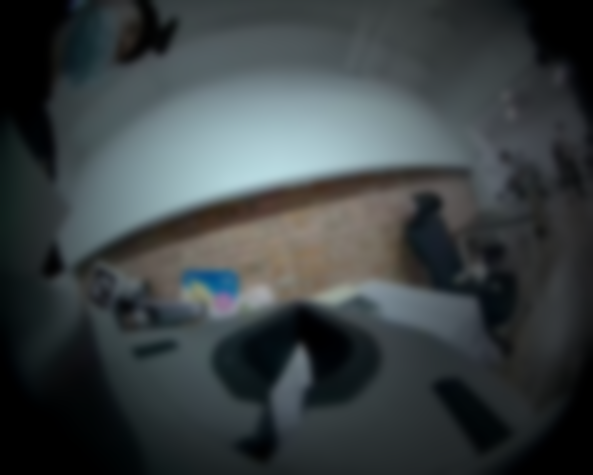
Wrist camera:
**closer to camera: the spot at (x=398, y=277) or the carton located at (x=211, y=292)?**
In this photo, of the spot at (x=398, y=277) and the carton located at (x=211, y=292), the one closer to the camera is the carton located at (x=211, y=292).

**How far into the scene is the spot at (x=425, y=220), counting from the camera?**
The photo places the spot at (x=425, y=220) at a depth of 84.6 cm.

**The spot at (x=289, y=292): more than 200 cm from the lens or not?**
No

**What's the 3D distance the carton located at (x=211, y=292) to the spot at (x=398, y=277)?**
The segment joining the carton located at (x=211, y=292) and the spot at (x=398, y=277) has a length of 107.9 cm.

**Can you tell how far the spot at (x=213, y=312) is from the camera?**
The depth of the spot at (x=213, y=312) is 17.2 cm.

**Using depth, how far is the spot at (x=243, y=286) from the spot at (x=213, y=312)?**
Measured in 3D, the distance from the spot at (x=243, y=286) to the spot at (x=213, y=312) is 62.5 cm.

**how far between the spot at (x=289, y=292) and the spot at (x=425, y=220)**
The distance from the spot at (x=289, y=292) to the spot at (x=425, y=220) is 111.2 cm.

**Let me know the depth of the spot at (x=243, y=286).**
The spot at (x=243, y=286) lies at roughly 74.1 cm from the camera.

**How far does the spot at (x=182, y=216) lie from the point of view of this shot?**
The photo places the spot at (x=182, y=216) at a depth of 76.7 cm.

